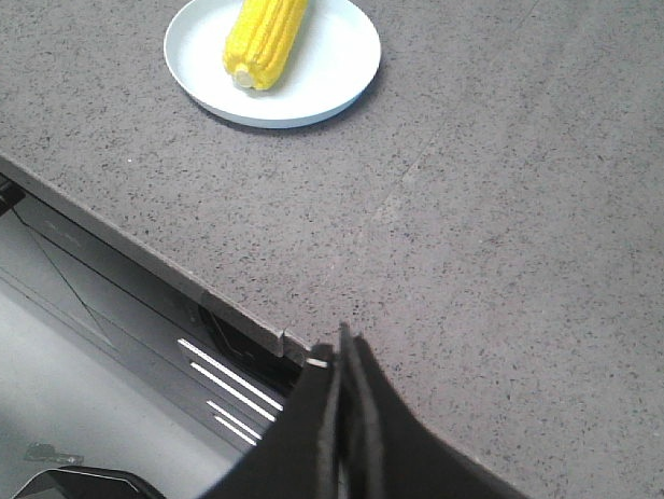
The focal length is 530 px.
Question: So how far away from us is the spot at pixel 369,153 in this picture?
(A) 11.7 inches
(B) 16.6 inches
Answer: B

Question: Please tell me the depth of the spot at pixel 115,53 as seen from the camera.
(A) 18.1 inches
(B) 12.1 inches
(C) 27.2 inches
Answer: A

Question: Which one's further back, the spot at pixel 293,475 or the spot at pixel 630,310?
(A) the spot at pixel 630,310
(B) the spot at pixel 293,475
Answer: A

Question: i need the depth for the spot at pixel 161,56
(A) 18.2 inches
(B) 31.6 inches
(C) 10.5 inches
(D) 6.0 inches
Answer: A

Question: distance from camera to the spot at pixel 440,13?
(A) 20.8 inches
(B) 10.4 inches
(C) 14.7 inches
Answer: A

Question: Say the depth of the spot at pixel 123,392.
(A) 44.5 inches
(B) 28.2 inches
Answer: A

